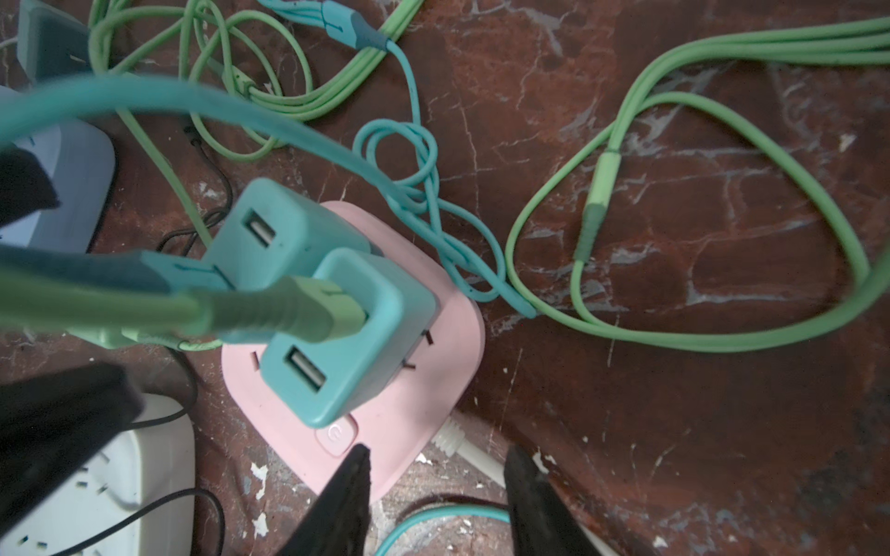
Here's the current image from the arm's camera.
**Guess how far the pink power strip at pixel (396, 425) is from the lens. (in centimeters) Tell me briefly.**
Depth: 11.9 cm.

